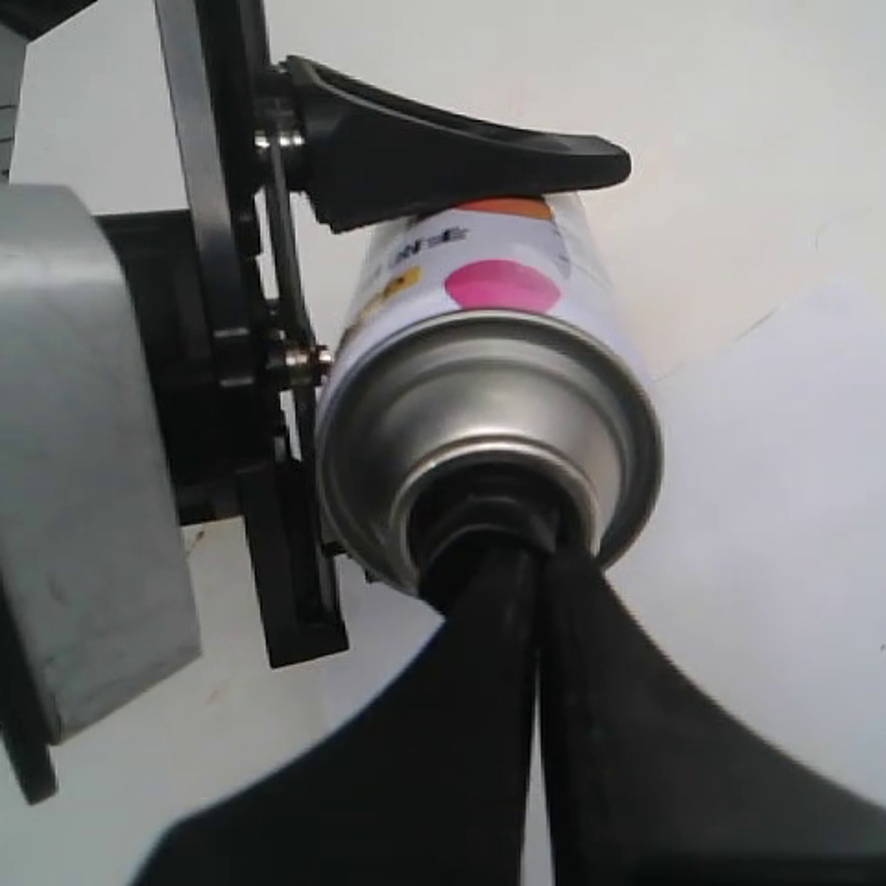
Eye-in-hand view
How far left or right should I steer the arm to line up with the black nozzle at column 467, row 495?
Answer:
left by 0.9 centimeters
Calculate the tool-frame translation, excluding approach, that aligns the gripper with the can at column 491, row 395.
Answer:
left by 0.6 centimeters, up by 2.8 centimeters
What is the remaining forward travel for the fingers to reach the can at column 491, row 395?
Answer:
about 2.8 centimeters
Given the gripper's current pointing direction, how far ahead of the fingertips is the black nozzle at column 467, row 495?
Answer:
about 1.6 centimeters
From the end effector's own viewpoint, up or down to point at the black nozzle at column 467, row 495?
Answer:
up
